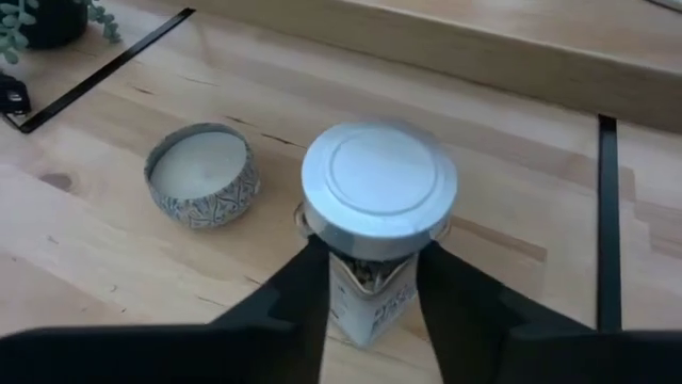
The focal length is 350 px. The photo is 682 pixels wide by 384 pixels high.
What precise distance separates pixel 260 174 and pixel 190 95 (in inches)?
4.25

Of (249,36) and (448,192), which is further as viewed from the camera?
(249,36)

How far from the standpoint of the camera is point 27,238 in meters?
0.206

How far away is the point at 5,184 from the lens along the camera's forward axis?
23.0 centimetres

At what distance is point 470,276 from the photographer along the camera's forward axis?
79 mm

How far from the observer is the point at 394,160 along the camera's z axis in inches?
3.79

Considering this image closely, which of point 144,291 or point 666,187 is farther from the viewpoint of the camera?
point 666,187

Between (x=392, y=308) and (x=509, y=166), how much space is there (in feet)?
0.509

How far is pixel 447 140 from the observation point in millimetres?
249

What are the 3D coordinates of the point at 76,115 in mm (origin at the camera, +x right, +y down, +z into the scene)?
(-209, -61, 268)

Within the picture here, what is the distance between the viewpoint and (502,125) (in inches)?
10.17

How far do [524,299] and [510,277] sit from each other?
5.35 inches

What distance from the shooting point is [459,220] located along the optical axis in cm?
21.1

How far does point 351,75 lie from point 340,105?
0.039 metres

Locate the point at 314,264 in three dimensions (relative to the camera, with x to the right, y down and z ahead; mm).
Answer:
(-7, 17, 84)

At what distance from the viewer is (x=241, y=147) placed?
20.7cm

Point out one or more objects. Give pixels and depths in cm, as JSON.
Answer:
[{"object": "bottle", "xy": [375, 214], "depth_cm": 8.8}, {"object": "tin", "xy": [200, 173], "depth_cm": 19.3}]

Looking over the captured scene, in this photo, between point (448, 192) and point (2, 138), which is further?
point (2, 138)
